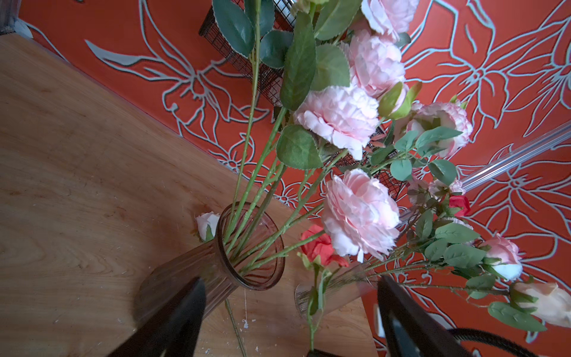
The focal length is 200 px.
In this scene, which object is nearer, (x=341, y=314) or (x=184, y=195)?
(x=184, y=195)

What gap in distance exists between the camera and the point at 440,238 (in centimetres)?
41.5

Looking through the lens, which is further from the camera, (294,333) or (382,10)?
(294,333)

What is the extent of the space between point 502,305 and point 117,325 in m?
0.562

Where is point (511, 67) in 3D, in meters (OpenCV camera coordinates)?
(0.576, -0.252, 0.517)

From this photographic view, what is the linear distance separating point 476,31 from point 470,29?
0.017 metres

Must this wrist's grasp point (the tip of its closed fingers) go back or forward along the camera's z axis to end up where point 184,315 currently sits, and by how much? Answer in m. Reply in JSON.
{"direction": "back", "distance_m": 0.017}

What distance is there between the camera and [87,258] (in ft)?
0.913

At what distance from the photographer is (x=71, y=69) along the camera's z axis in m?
0.410

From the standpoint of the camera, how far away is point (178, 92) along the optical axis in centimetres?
49.2

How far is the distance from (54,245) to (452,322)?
3.189ft

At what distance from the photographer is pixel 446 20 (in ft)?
1.444

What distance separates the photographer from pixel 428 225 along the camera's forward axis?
418mm

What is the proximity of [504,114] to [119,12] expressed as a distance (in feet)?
3.351

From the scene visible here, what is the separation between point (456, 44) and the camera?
472 millimetres

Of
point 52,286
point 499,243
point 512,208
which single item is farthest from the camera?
point 512,208

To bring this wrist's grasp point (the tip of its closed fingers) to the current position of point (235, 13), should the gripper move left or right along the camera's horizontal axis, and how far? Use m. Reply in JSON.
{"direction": "left", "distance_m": 0.042}

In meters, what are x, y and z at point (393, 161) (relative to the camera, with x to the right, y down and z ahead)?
(0.145, -0.013, 0.280)

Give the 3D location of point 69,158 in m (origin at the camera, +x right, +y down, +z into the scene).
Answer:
(-0.362, -0.020, 0.326)

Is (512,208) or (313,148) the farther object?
(512,208)

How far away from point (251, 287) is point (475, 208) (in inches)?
35.10

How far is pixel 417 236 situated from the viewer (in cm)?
43.2

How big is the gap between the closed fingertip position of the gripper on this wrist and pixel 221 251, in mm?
119

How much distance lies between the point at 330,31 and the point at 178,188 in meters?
0.426

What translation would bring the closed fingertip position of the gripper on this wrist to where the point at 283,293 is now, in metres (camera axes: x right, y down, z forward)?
(-0.017, 0.235, 0.409)

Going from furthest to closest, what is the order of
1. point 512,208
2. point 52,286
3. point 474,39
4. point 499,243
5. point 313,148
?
point 512,208, point 474,39, point 499,243, point 52,286, point 313,148

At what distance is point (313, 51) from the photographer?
154 millimetres
